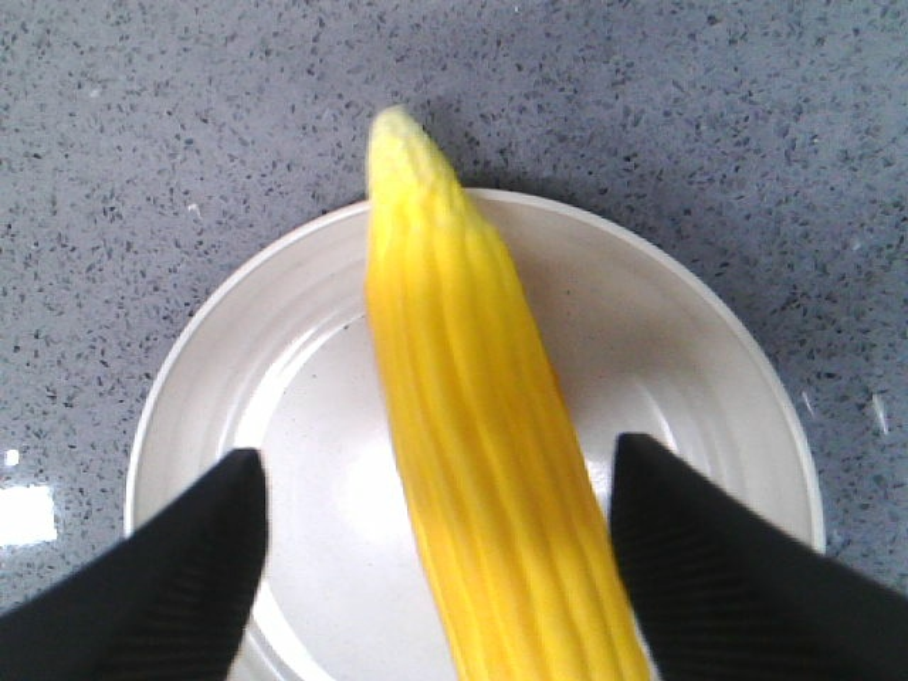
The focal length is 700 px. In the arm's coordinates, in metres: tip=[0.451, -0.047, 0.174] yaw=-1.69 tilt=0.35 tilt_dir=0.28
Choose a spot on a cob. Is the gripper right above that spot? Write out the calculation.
Cob: pixel (505, 514)
Going straight down, the gripper lands at: (453, 448)
Offset right in the image ≈ 0.011 m
Offset up in the image ≈ -0.011 m
Image right, in the arm's axes = (cos(yaw), sin(yaw)) = (cos(-1.69), sin(-1.69)) = (-0.119, -0.993)
Image up, in the arm's axes = (-sin(yaw), cos(yaw)) = (0.993, -0.119)
Move = offset right × image right + offset up × image up = 0.011 × (-0.119, -0.993) + (-0.011) × (0.993, -0.119) = (-0.012, -0.010) m
Goal = tip + move = (0.451, -0.047) + (-0.012, -0.010) = (0.439, -0.057) m
Length of the move = √((-0.012)² + (-0.010)²) = 0.016 m
Lined up (within 0.02 m)? 0.016 < 0.02, so yes
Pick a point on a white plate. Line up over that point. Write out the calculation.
White plate: pixel (270, 372)
Going straight down, the gripper lands at: (453, 448)
Offset right in the image ≈ -0.065 m
Offset up in the image ≈ 0.004 m
Image right, in the arm's axes = (cos(yaw), sin(yaw)) = (cos(-1.69), sin(-1.69)) = (-0.119, -0.993)
Image up, in the arm's axes = (-sin(yaw), cos(yaw)) = (0.993, -0.119)
Move = offset right × image right + offset up × image up = -0.065 × (-0.119, -0.993) + 0.004 × (0.993, -0.119) = (0.012, 0.064) m
Goal = tip + move = (0.451, -0.047) + (0.012, 0.064) = (0.463, 0.017) m
Length of the move = √(0.012² + 0.064²) = 0.065 m
Already lined up (within 0.02 m)? 0.065 ≥ 0.02, so no
